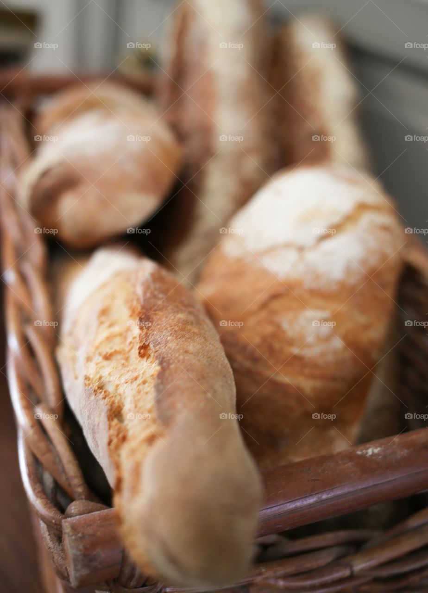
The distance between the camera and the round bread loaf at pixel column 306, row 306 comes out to 21.9 inches.
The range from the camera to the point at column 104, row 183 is 25.1 inches.
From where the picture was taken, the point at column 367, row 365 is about 22.1 inches away.
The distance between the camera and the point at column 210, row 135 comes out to 28.4 inches.
